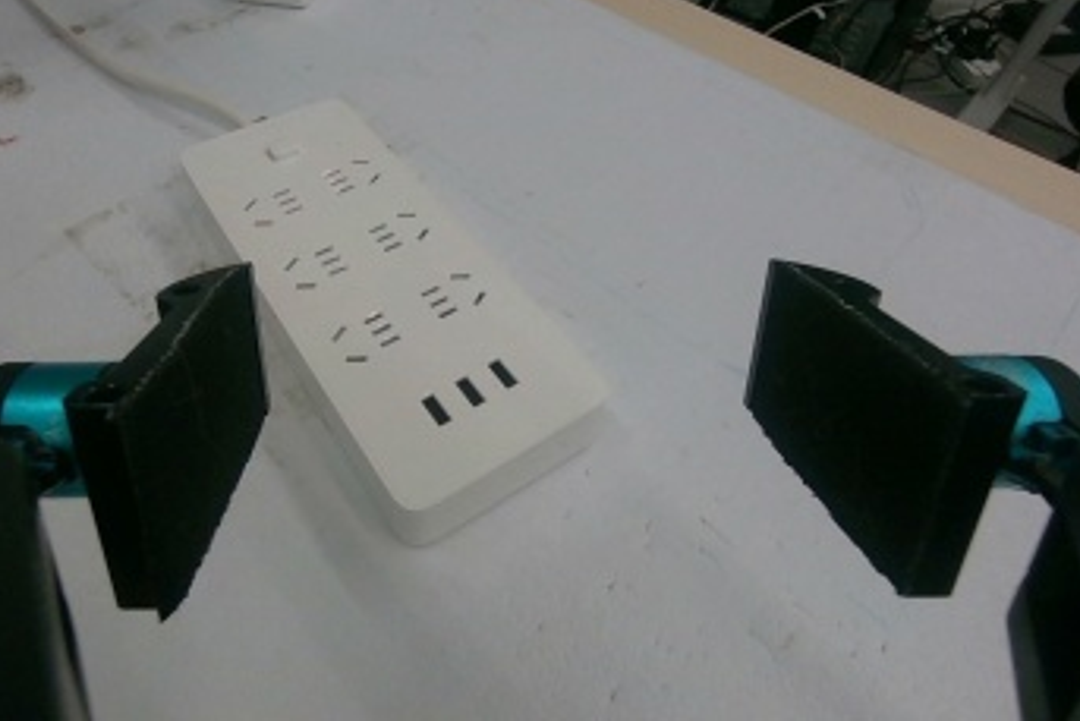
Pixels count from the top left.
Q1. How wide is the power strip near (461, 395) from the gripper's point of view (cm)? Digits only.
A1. 8.2

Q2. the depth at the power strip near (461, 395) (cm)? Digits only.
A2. 23.2

